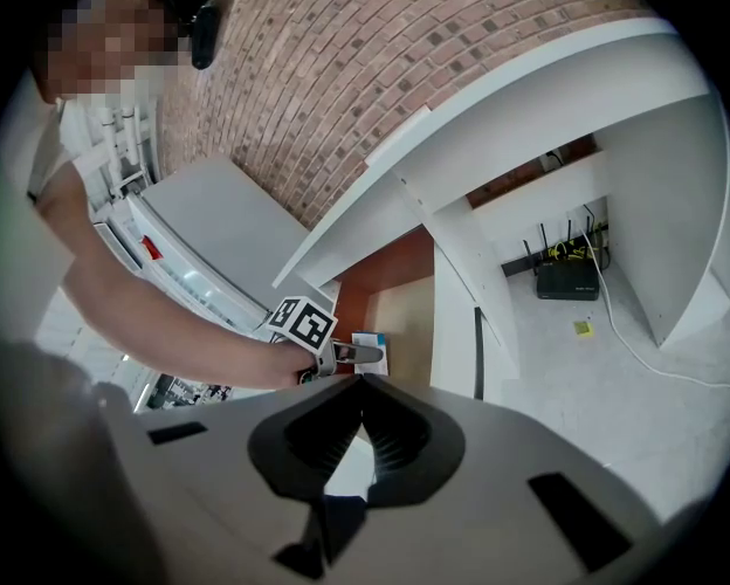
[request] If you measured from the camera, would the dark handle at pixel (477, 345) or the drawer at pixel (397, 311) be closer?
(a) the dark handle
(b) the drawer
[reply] a
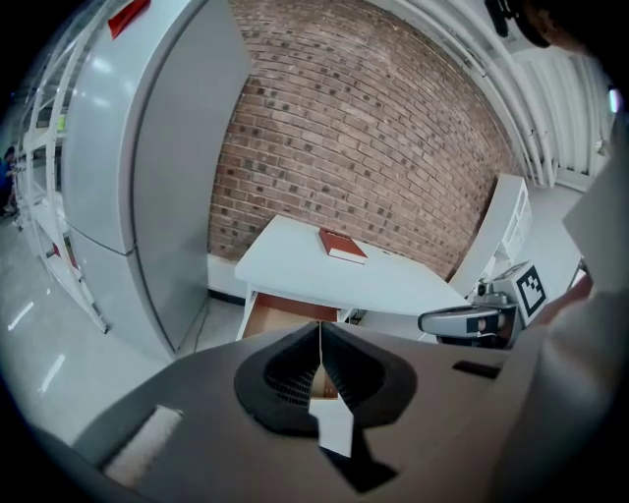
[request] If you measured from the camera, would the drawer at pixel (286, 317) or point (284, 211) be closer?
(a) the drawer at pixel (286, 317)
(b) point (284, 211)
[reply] a
